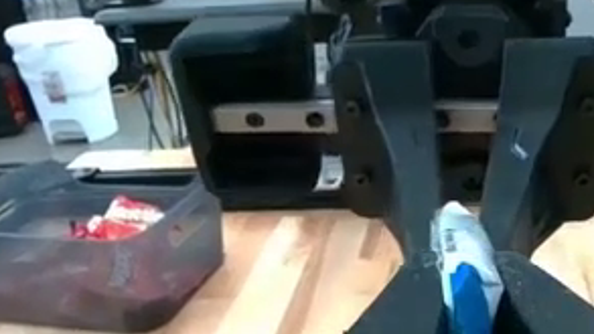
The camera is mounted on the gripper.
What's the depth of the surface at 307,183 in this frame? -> around 22.7 centimetres
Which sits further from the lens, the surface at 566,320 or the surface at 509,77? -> the surface at 509,77
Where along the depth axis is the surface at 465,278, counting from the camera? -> around 8.9 centimetres
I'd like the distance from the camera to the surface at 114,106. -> around 406.7 centimetres
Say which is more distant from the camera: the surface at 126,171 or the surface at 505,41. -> the surface at 126,171
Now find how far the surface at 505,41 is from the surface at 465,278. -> around 10.4 centimetres
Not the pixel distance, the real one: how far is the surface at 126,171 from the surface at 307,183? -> around 57.4 centimetres
